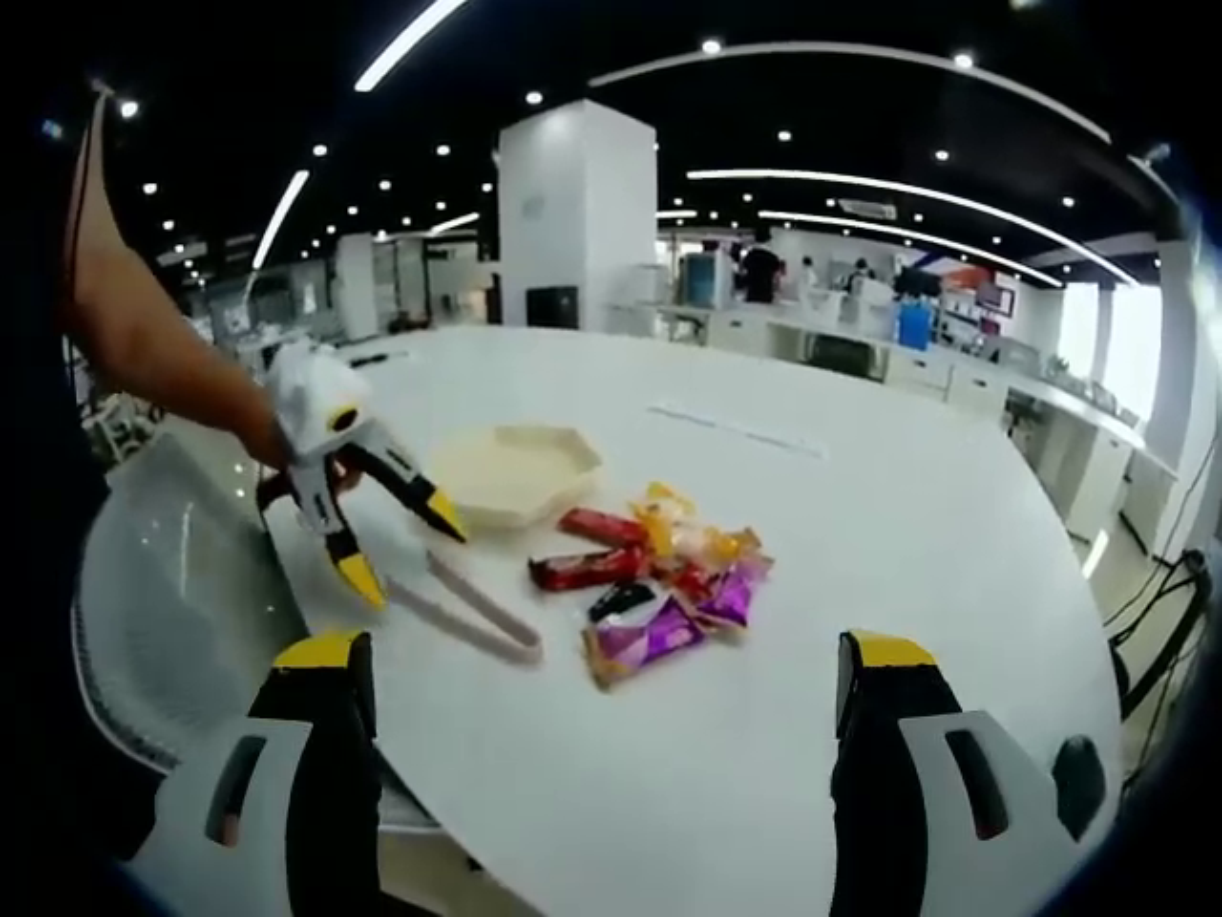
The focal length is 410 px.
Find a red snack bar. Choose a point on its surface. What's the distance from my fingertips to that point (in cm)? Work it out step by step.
Where the fingertips would meet: at (637, 626), depth ≈ 12.8 cm
Red snack bar: at (558, 574), depth ≈ 30.0 cm
Forward = object depth - fingertip depth = 30.0 - 12.8 = 17.2 cm
Right of the fingertips ≈ -4.6 cm
Down from the fingertips ≈ 3.0 cm
Total distance = √(forward² + right² + down²) = √(17.2² + (-4.6)² + 3.0²) = 18.1 cm
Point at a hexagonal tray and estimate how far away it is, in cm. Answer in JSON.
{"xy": [506, 476], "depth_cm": 45.8}
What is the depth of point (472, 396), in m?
0.764
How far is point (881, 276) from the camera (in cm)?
487.4
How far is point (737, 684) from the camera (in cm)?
21.7
